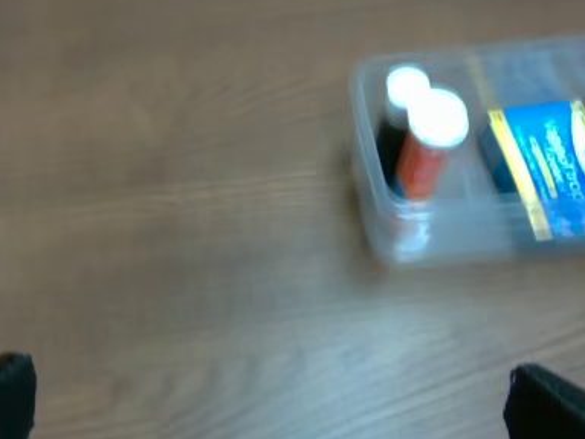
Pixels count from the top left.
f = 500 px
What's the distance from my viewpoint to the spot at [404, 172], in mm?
336 mm

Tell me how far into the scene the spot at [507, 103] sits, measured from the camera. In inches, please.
16.5 in

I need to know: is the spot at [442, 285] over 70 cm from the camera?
No

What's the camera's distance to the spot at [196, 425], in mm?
340 mm

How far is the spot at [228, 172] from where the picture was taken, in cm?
43.9 cm

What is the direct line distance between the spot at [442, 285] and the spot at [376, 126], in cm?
13.2 cm

